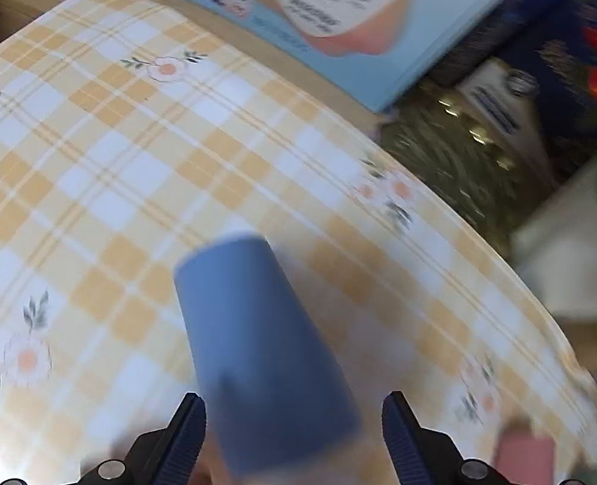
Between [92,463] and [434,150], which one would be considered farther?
[434,150]

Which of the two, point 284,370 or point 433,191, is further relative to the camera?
point 433,191

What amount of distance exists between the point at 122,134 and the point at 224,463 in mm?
221

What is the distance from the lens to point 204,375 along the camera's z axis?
6.02 inches

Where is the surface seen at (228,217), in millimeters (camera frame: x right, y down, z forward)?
(-44, -17, 234)

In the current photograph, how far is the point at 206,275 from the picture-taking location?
16.3 cm

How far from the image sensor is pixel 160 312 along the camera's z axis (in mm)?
197

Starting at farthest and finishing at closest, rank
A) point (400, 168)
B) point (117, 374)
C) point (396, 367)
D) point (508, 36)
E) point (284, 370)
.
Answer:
point (508, 36), point (400, 168), point (396, 367), point (117, 374), point (284, 370)

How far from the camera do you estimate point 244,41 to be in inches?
13.10

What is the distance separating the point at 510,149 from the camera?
46.7 centimetres

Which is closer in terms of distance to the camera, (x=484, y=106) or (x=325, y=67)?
(x=325, y=67)

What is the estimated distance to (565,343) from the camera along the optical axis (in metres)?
0.33

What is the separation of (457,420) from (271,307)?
0.664 feet

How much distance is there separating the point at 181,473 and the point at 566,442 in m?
0.46

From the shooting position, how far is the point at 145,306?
0.637 ft

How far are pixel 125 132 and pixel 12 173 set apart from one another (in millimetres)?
83

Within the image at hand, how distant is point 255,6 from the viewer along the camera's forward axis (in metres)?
0.32

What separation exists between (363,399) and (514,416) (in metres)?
0.18

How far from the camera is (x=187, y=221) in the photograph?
222 mm

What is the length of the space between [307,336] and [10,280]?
0.17 m

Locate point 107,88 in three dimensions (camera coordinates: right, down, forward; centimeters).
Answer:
(-14.0, -12.1, 23.2)

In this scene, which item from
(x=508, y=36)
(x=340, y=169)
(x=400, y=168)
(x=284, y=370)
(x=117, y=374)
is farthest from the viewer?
(x=508, y=36)

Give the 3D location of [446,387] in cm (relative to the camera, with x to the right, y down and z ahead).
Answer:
(11.8, 11.0, 25.7)
